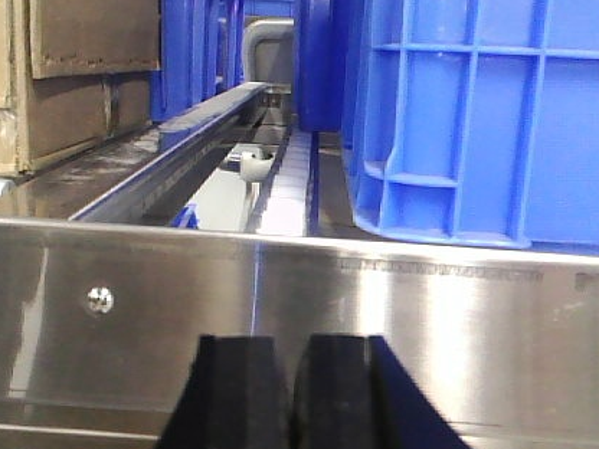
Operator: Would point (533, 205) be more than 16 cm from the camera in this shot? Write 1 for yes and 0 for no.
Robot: 1
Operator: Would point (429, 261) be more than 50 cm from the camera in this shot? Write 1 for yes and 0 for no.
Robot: 0
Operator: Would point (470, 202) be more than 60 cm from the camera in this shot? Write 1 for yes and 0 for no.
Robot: 0
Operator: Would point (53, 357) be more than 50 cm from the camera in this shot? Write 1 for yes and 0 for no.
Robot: 0
